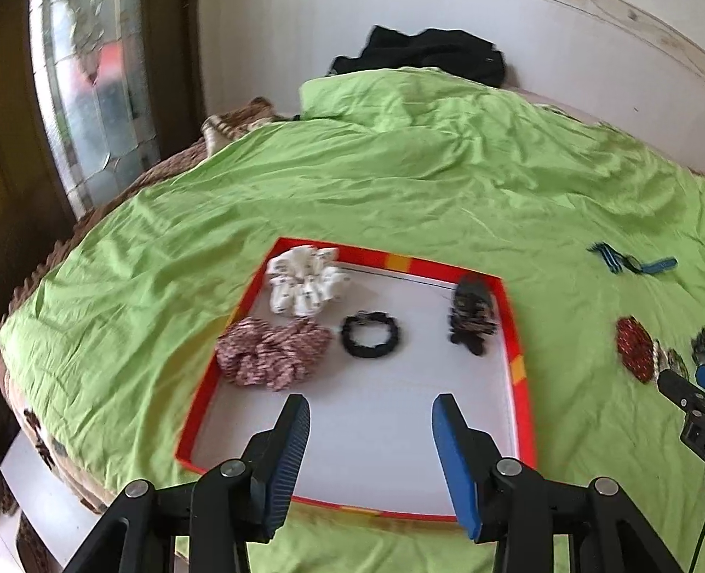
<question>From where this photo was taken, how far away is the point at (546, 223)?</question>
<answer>509 millimetres.</answer>
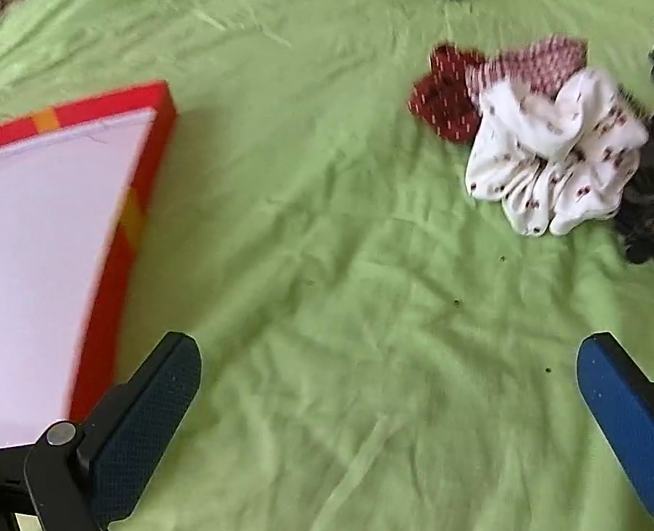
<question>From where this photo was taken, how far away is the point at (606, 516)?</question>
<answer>120 millimetres.</answer>
